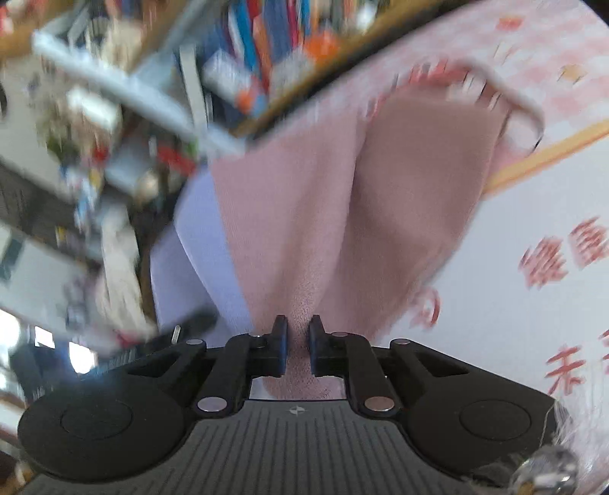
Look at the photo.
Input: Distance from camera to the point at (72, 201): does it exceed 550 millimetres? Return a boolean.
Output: true
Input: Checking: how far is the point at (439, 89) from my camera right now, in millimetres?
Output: The point at (439, 89) sits about 243 millimetres away.
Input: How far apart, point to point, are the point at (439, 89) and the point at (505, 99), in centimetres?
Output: Roughly 8.6 centimetres in a straight line.
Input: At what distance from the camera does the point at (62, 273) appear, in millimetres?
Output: Its depth is about 1881 millimetres.
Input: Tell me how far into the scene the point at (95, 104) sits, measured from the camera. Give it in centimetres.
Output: The camera is 45.1 centimetres from the point at (95, 104).
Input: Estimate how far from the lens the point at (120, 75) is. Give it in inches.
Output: About 15.8 inches from the camera.
